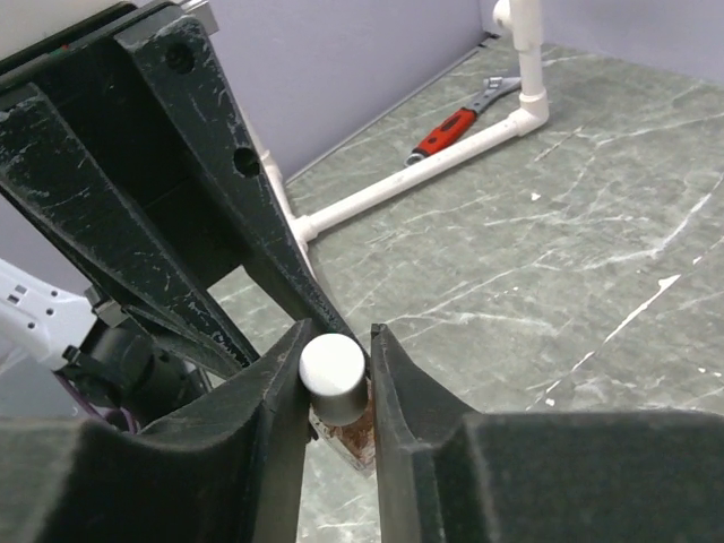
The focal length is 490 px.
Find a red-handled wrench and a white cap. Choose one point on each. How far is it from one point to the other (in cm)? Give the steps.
Red-handled wrench: at (500, 84), depth ≈ 73.2 cm
White cap: at (330, 359), depth ≈ 11.7 cm
Difference in the image plane ≈ 37.0 cm
Depth difference = 73.2 − 11.7 = 61.5 cm
Straight-line distance = √(difference in the image plane² + depth difference²) = √(37.0² + 61.5²) = 71.8 cm
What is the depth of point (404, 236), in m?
0.614
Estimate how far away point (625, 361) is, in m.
0.423
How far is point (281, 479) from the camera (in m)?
0.081
